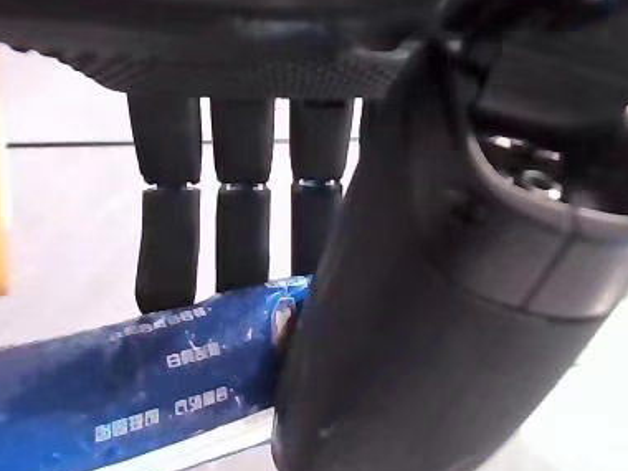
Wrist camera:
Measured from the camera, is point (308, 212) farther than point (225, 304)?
yes
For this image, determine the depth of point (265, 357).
4.1in
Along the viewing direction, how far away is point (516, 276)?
2.1in
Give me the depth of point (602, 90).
1.9in
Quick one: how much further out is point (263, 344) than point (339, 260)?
1.6in
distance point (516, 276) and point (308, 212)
3.7in
